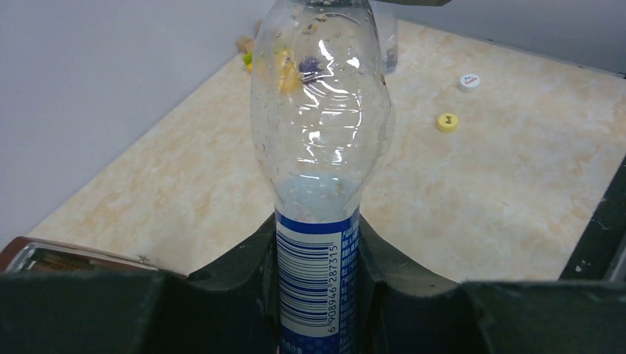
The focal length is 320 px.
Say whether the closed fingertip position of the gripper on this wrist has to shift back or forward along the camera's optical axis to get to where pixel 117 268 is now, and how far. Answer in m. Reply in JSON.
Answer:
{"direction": "forward", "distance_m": 0.211}

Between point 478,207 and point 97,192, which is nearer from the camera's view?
point 478,207

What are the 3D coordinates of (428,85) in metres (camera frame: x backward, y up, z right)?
(-0.551, 0.158, 0.191)

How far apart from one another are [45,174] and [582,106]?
2.891ft

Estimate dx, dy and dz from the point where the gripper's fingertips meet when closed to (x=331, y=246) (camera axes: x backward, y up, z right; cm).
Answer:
(5.2, -0.2, 0.4)

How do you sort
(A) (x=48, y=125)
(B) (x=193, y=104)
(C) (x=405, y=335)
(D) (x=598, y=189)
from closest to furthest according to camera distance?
(C) (x=405, y=335) < (D) (x=598, y=189) < (A) (x=48, y=125) < (B) (x=193, y=104)

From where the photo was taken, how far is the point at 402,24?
0.654m

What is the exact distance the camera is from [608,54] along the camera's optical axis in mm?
517

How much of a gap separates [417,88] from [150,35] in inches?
19.36

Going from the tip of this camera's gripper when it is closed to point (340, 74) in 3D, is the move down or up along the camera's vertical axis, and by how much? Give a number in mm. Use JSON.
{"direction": "up", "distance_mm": 49}

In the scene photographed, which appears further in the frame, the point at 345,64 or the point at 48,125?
the point at 48,125

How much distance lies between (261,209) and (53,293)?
1.532 feet

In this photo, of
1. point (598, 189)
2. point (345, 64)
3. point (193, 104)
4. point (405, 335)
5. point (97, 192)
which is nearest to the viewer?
point (405, 335)

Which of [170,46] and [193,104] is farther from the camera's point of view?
[193,104]

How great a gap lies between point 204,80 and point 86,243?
39.2 centimetres

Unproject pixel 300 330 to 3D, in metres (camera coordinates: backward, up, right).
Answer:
(-0.099, -0.048, -0.005)

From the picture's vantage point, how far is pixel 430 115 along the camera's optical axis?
20.33 inches

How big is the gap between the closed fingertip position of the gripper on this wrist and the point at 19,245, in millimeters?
319

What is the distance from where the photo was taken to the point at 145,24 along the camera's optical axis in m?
0.564

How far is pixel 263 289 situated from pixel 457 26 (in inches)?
28.26

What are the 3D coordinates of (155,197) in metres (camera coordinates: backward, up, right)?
(-0.554, -0.035, -0.284)

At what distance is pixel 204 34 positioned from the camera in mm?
651

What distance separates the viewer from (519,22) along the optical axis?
56.8 cm

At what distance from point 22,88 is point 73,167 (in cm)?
15.6

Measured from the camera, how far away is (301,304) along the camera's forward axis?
0.321 feet

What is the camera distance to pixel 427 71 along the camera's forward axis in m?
0.570

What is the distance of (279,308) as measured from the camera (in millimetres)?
90
